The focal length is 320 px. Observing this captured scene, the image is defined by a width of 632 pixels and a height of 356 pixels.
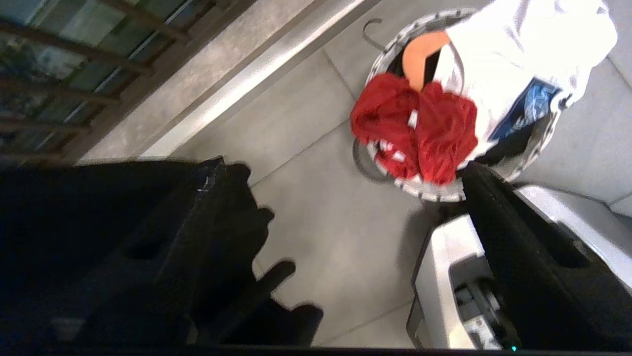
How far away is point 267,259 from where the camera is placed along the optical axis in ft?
3.783

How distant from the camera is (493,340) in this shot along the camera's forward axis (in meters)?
0.775

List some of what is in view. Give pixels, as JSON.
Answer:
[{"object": "wooden hanger", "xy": [424, 47]}, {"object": "laundry basket", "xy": [440, 191]}, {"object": "red garment", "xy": [435, 133]}, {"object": "white T-shirt", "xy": [513, 59]}]

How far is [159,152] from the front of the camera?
100.4 cm
